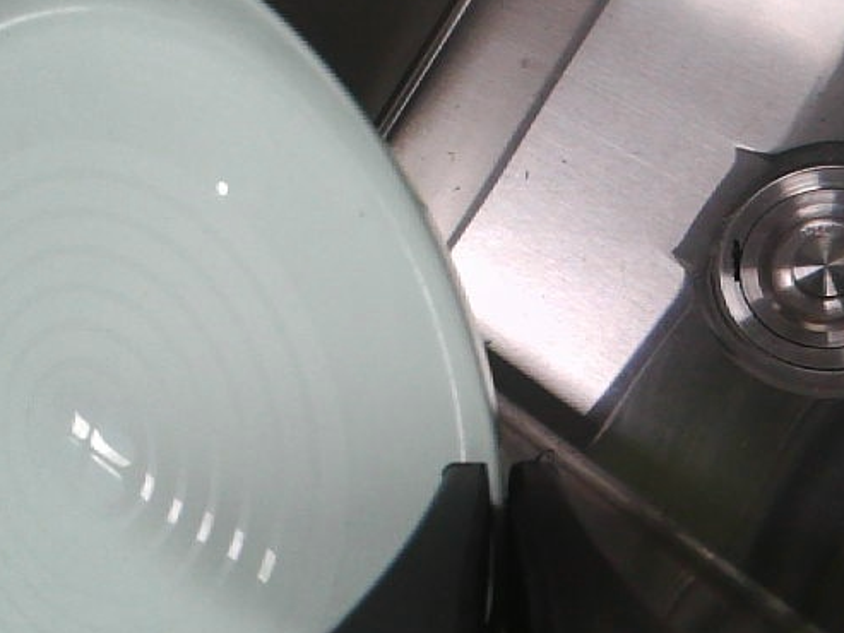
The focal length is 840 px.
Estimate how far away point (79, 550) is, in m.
0.16
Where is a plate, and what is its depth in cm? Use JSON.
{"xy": [219, 365], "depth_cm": 14.3}
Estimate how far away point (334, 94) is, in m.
0.12
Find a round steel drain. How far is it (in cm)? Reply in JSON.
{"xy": [832, 271], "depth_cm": 47.0}
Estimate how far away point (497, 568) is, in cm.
10.7
